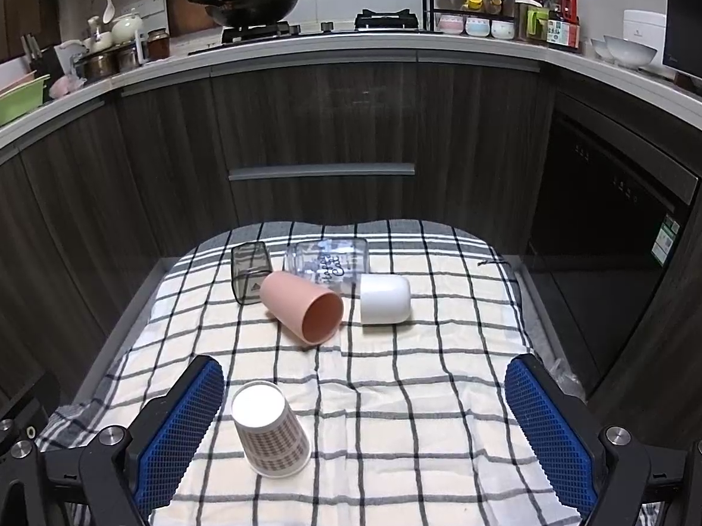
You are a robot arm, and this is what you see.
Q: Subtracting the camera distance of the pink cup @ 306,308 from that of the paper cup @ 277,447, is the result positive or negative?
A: negative
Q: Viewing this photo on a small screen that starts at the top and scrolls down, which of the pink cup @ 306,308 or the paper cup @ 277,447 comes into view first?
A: the pink cup
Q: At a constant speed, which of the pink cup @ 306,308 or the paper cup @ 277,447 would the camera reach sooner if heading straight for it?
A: the paper cup
